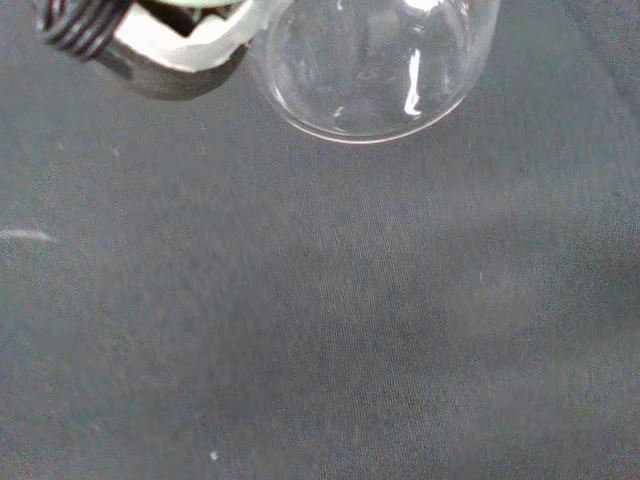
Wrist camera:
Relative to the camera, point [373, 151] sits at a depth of 0.23 m.
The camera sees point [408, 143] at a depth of 0.23 m.
